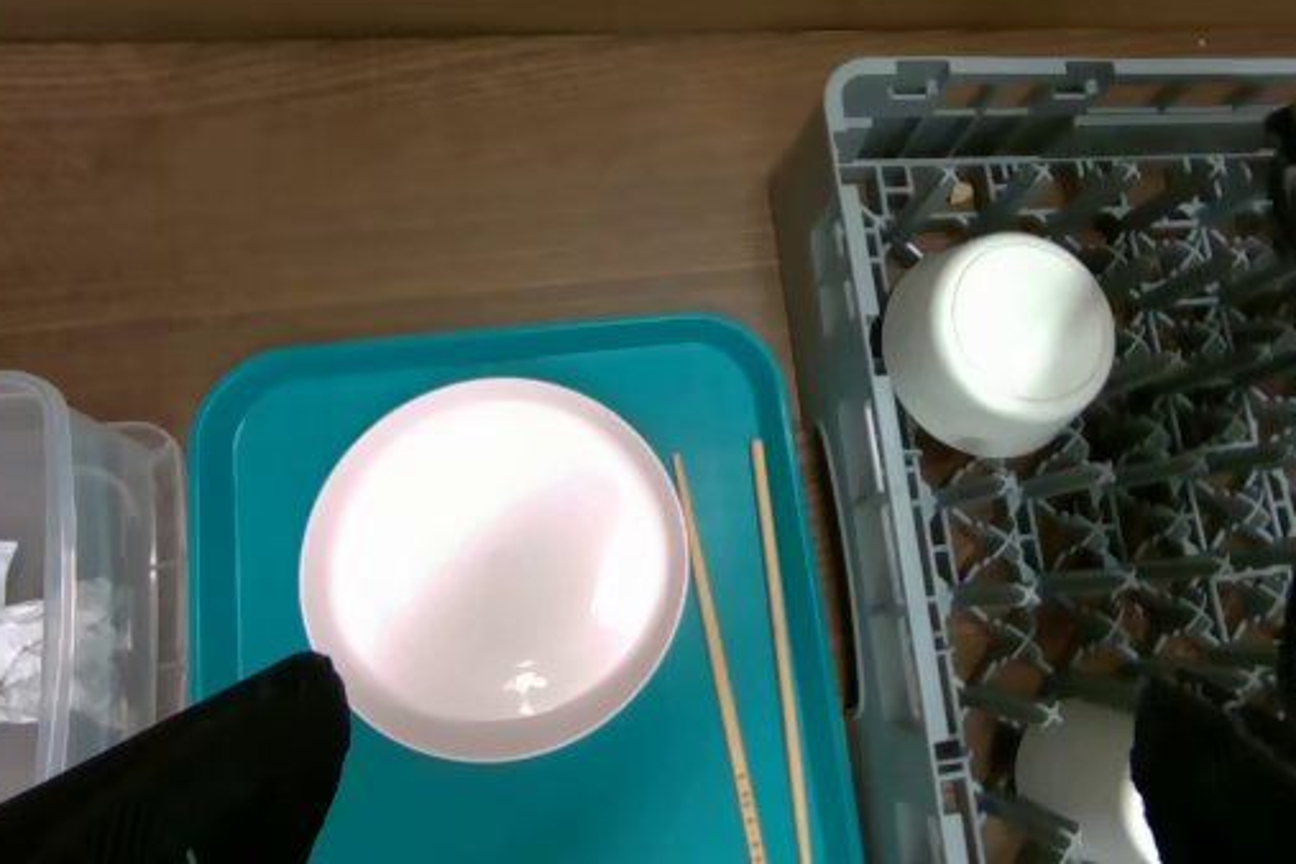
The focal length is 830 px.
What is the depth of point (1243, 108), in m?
0.50
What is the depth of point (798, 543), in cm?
44.5
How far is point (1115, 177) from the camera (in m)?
0.50
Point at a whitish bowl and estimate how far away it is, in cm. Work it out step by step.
Pixel: (499, 571)
Edge pixels: (392, 414), (602, 723)
Size in the image = sqrt((602 - 392)**2 + (723 - 414)**2) = 374 px
True size ~ 18.7 cm
Depth = focal length * true size / size in the image = 830 * 18.7 / 374 = 41.5 cm
